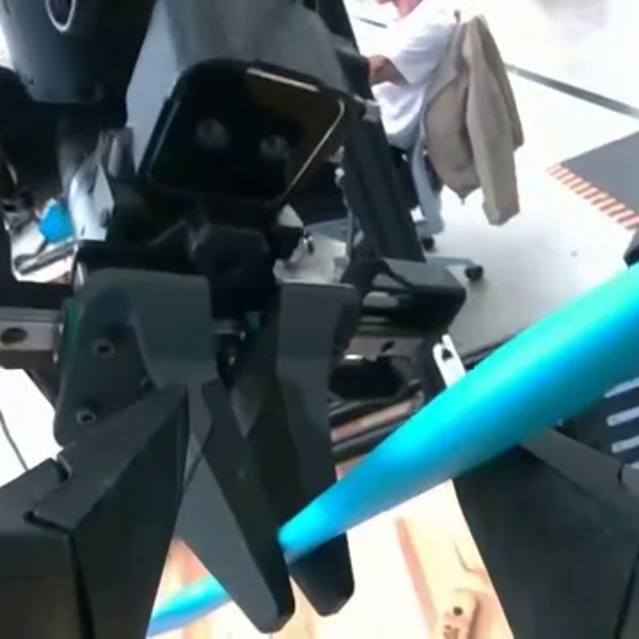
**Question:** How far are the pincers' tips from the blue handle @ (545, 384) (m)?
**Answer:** 0.048 m

